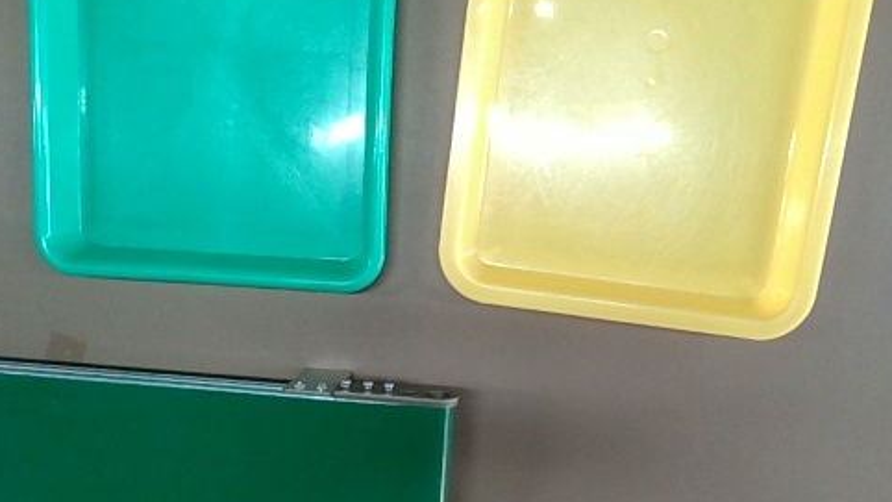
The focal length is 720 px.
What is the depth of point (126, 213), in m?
0.530
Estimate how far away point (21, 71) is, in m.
0.517
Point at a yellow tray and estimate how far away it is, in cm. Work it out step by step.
Position in the image: (670, 4)
Endpoints: (462, 53), (852, 101)
Size in the image = √((852 - 462)² + (101 - 53)²) = 393 px
Physical size ≈ 26.4 cm
Depth = focal length × physical size / size in the image = 720 × 26.4 / 393 = 48.4 cm
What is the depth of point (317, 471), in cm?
48.1
